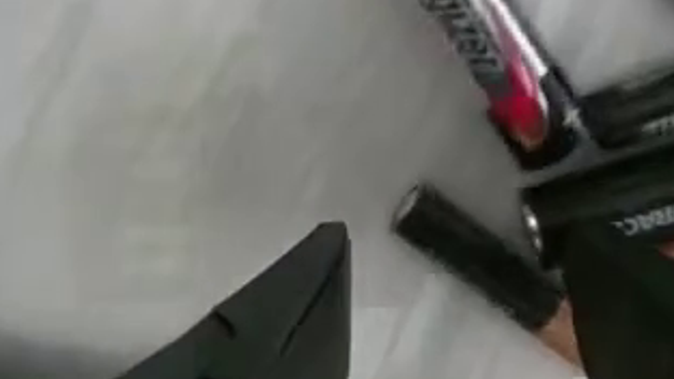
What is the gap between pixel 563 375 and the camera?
12.7 centimetres

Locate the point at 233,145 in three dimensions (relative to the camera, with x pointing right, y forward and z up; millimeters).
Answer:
(-17, 118, 7)

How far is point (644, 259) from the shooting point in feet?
0.284

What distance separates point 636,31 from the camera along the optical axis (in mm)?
113

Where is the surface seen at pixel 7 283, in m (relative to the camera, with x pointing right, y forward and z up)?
(-0.055, 0.124, -0.016)

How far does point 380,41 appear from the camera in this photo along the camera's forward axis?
114mm

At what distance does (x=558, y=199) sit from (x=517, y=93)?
0.067 ft

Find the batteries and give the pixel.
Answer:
(660, 100)

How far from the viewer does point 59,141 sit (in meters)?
0.119

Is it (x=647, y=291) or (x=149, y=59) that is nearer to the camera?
(x=647, y=291)

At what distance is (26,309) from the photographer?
125mm

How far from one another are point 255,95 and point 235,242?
0.025m

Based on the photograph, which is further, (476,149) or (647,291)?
(476,149)

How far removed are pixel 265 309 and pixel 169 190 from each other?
0.165 feet

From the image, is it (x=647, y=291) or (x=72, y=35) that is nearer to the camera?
(x=647, y=291)

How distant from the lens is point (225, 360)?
0.066 meters

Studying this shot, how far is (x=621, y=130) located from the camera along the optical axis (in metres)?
0.110

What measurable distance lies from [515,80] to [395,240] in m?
0.035
